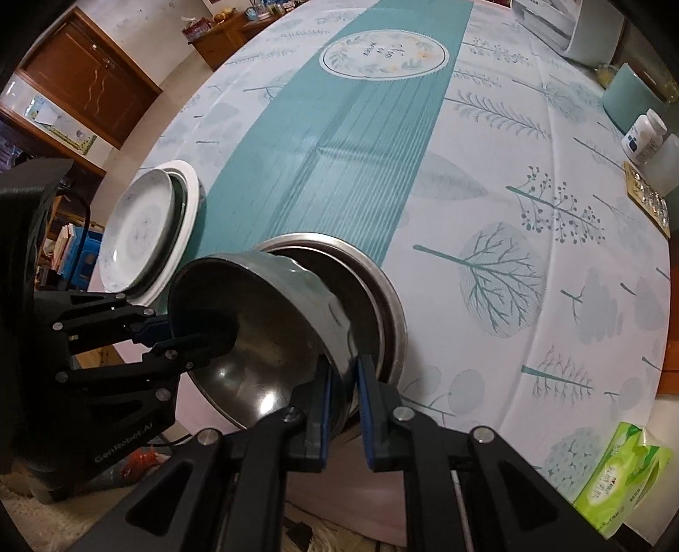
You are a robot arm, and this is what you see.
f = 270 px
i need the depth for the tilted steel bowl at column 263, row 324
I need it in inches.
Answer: Approximately 6 inches.
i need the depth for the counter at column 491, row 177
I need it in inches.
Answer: Approximately 8 inches.
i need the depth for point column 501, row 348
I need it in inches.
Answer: Approximately 7 inches.
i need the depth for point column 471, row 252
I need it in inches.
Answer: Approximately 8 inches.
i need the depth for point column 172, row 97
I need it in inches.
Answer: Approximately 74 inches.
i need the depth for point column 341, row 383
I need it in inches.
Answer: Approximately 4 inches.
